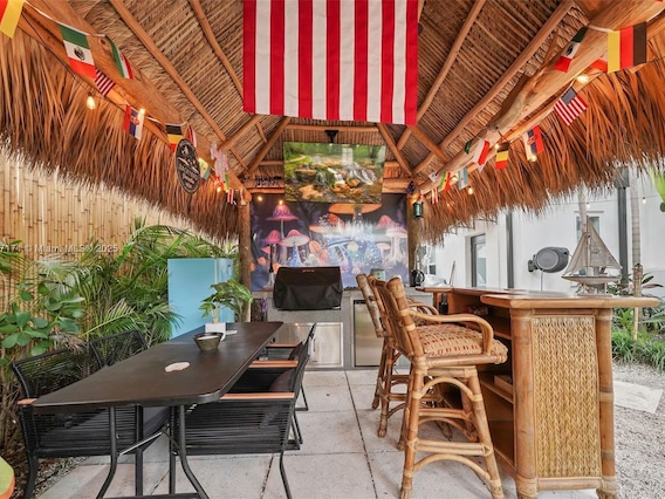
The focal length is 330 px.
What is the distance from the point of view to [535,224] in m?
9.20

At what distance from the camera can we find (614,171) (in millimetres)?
3449

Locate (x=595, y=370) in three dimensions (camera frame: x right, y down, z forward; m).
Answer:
(1.55, 0.72, 1.91)

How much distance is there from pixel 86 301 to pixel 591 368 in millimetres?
4195

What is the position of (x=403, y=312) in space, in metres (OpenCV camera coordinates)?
(0.41, 0.36, 1.90)

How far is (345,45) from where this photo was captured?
8.03 feet

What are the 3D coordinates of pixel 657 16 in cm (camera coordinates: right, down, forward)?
(208, -148, 205)

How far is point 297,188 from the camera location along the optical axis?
5.71 metres

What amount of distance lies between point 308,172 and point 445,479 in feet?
15.2

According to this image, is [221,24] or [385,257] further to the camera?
[385,257]

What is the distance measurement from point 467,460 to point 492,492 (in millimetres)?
232

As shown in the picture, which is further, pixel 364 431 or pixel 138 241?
pixel 138 241

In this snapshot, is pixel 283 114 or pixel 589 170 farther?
pixel 589 170

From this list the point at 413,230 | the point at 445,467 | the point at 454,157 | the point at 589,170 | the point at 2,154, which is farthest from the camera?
the point at 413,230

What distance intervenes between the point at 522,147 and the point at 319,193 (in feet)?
10.3

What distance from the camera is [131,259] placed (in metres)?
4.06

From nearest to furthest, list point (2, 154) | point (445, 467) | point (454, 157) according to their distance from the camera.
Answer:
point (445, 467) < point (2, 154) < point (454, 157)

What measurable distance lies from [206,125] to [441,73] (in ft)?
9.53

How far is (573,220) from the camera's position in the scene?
8.58 metres

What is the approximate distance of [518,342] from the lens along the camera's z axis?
1.92 metres

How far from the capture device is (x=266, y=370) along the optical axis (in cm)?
257

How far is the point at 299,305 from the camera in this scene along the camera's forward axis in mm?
4572

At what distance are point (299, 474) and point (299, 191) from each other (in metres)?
4.30
